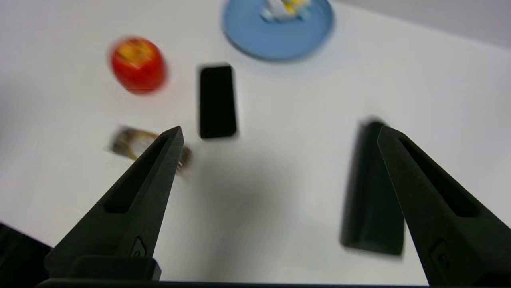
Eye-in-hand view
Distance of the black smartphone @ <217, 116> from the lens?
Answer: 35.4 cm
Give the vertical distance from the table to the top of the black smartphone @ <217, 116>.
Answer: 3.3 cm
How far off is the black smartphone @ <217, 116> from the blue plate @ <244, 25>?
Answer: 20.9 cm
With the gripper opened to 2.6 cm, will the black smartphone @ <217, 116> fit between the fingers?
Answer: no
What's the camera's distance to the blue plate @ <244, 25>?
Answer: 46.4 cm
